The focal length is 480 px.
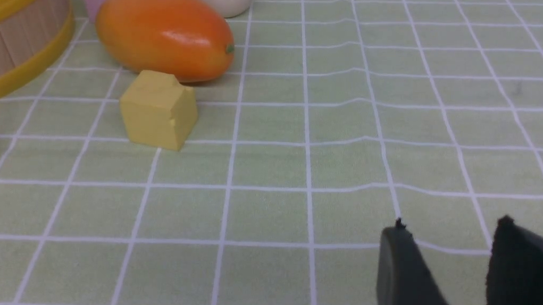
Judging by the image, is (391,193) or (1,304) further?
(391,193)

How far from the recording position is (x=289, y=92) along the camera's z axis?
350mm

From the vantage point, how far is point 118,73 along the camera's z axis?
0.37 meters

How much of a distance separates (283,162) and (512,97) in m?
0.17

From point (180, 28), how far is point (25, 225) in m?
0.15

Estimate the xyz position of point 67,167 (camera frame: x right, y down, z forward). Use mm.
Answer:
(-126, 9, 297)

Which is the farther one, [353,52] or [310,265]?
[353,52]

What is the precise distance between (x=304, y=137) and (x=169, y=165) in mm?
88

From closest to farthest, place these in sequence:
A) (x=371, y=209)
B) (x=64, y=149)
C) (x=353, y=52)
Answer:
(x=371, y=209), (x=64, y=149), (x=353, y=52)

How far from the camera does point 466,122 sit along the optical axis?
32.3 centimetres

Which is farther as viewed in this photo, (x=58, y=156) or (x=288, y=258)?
(x=58, y=156)

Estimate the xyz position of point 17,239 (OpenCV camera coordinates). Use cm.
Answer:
(-13.7, 4.7, 26.0)

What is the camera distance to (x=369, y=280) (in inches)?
9.46

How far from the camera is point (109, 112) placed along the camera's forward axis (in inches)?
13.15

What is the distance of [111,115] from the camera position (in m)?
0.33

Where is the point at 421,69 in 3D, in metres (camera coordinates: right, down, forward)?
(0.113, -0.062, 0.366)

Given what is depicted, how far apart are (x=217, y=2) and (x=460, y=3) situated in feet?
0.71

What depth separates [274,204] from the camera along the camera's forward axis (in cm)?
27.5

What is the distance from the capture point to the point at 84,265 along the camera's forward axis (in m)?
0.25

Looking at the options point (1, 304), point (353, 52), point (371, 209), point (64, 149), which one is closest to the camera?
point (1, 304)

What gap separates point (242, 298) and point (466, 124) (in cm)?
18.9

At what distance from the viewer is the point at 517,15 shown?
42.0cm

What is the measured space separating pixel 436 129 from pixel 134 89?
7.69 inches
